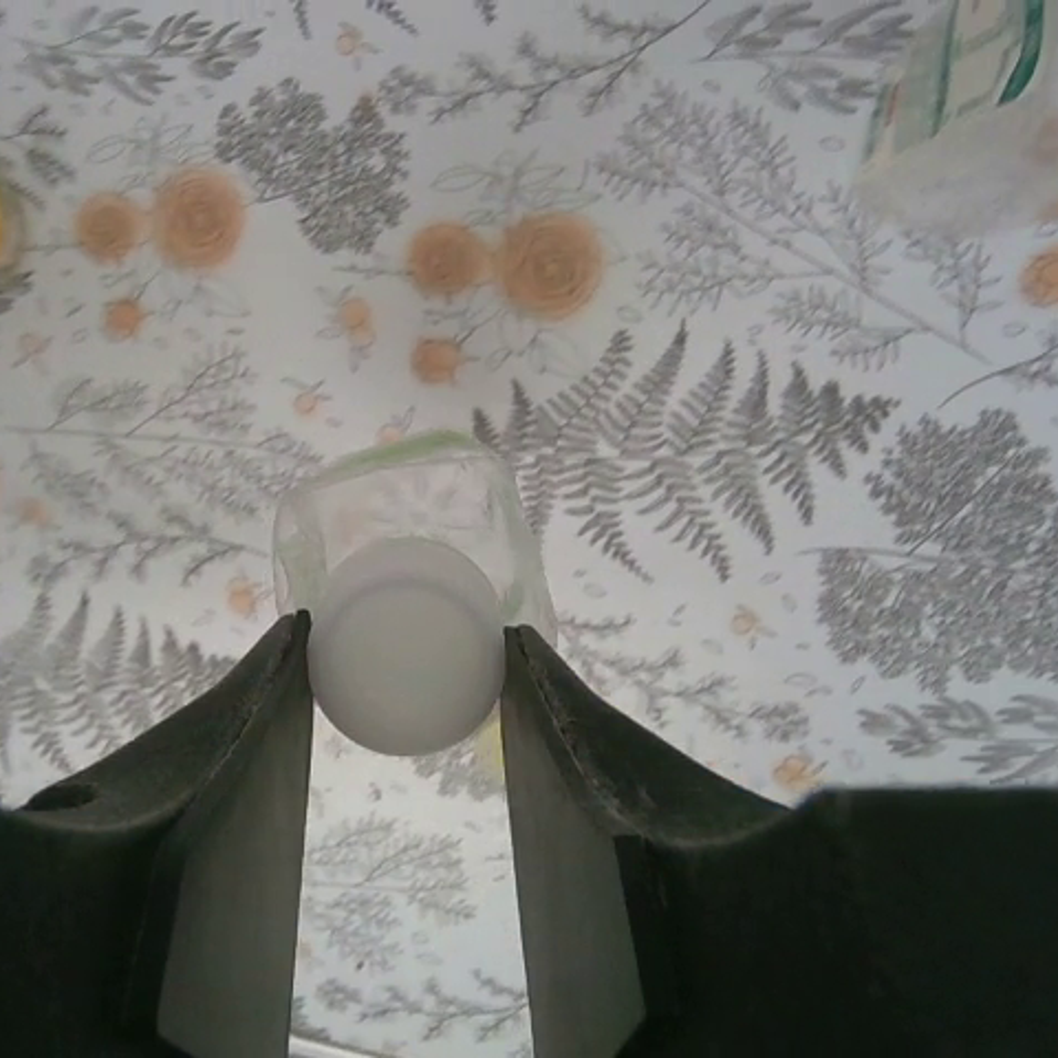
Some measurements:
<question>width of the white bottle cap?
a. 30 mm
b. 63 mm</question>
<answer>a</answer>
<question>Tell me the distance between the camera and the white bottle cap.
a. 132 mm
b. 276 mm</question>
<answer>a</answer>
